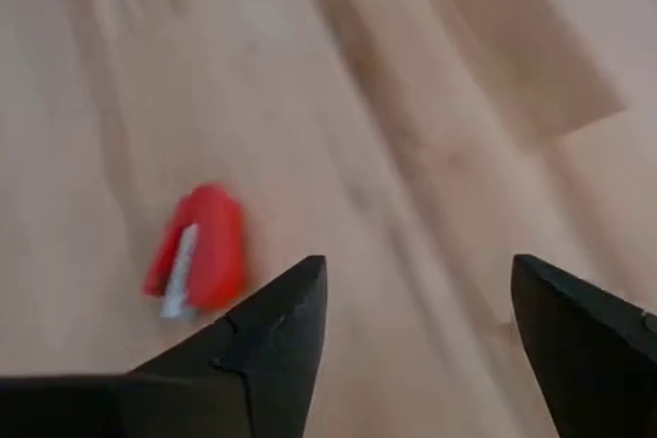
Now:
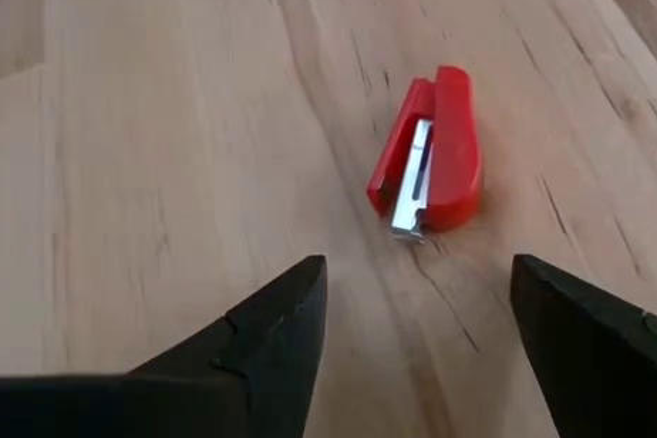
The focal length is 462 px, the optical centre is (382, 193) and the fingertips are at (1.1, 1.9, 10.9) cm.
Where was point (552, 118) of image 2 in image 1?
[304, 211]
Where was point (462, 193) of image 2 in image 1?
[212, 287]
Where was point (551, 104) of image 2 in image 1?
[304, 199]
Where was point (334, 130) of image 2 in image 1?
[136, 230]
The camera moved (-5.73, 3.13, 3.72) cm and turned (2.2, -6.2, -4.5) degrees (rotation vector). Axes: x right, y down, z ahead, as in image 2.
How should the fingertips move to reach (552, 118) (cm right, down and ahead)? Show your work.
Match in image 1: (304, 211)
Lens distortion: small
With the camera's turn undone = (304, 211) rotated by (-2.2, 6.2, 4.5) degrees = (353, 224)
Parallax in x = 353 - 552 = -199 px
Pixels from centre = 353 - 382 = -29 px
Depth = (focal length · move right - pixels from centre · move ahead) / parallax = (462 · (-5.73) - (-29) · 3.72) / (-199) = (-2647.26 - (-107.88)) / (-199) = -2539.38 / (-199) = 12.8 cm
Right of the camera = (x - centre x) · depth / focal length = (552 - 382) · 12.8 / 462 = 4.7 cm
Down from the camera = (y - centre y) · depth / focal length = (118 - 193) · 12.8 / 462 = -2.1 cm
Offset = (right, down, depth) - fingertips = (4.7, -2.1, 12.8) - (1.1, 1.9, 10.9) = (3.6, -4.0, 1.9) cm
Between the fingers? no
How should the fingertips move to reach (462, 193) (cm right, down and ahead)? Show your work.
Match in image 1: (212, 287)
Lens distortion: small
With the camera's turn undone = (212, 287) rotated by (-2.2, 6.2, 4.5) degrees = (258, 291)
Parallax in x = 258 - 462 = -204 px
Pixels from centre = 258 - 382 = -124 px
Depth = (focal length · move right - pixels from centre · move ahead) / parallax = (462 · (-5.73) - (-124) · 3.72) / (-204) = (-2647.26 - (-461.28)) / (-204) = -2185.98 / (-204) = 10.7 cm
Right of the camera = (x - centre x) · depth / focal length = (462 - 382) · 10.7 / 462 = 1.9 cm
Down from the camera = (y - centre y) · depth / focal length = (193 - 193) · 10.7 / 462 = 0.0 cm
Offset = (right, down, depth) - fingertips = (1.9, 0.0, 10.7) - (1.1, 1.9, 10.9) = (0.8, -1.9, -0.2) cm
Between the fingers? no
